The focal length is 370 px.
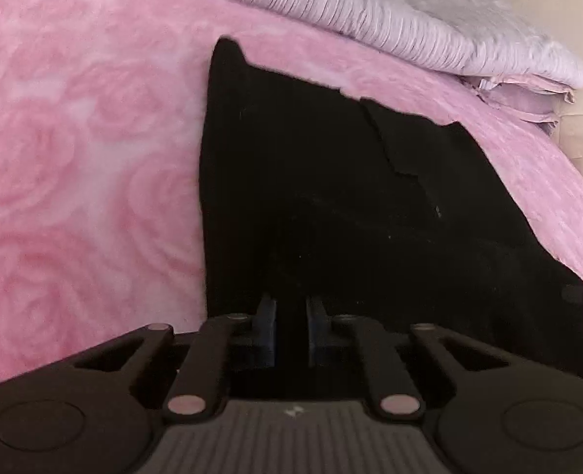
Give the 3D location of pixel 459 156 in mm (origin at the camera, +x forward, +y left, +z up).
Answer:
(442, -225, 105)

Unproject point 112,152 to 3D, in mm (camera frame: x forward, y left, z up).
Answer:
(227, 125, 57)

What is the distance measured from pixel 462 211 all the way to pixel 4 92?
17.53 inches

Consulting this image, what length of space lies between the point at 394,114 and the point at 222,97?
253 mm

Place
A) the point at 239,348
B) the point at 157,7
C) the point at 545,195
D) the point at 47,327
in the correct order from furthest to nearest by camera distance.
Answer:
the point at 545,195, the point at 157,7, the point at 47,327, the point at 239,348

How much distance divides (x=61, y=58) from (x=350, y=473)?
38.7 centimetres

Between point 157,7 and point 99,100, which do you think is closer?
point 99,100

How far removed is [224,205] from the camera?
0.224 meters

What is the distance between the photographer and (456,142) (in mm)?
477

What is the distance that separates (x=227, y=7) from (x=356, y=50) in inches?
10.13

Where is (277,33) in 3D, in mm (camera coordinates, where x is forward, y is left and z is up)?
(512, 23, 320)

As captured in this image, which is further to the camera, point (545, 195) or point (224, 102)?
point (545, 195)

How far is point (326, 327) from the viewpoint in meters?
0.108

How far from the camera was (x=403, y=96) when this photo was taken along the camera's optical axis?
0.554 meters

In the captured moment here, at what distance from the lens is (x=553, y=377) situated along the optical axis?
5.9cm

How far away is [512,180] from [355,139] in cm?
36.1

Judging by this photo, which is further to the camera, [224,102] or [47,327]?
[224,102]

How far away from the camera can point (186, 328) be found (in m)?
0.168

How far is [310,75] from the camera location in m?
0.456

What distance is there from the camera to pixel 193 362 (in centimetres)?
7.8

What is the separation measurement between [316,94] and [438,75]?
55.0 cm

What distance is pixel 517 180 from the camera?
0.548 m

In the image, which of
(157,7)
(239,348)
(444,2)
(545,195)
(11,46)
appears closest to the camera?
(239,348)
